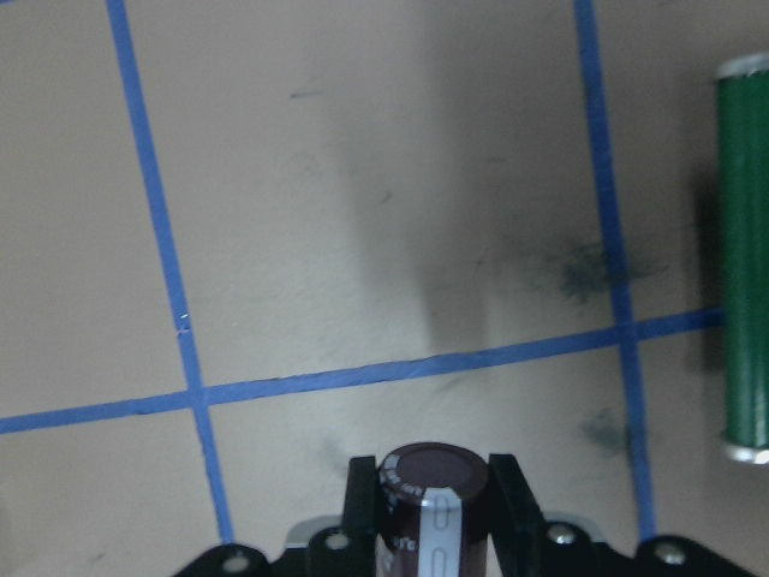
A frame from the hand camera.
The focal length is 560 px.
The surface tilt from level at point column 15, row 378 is 0°.
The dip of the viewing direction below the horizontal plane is 80°.
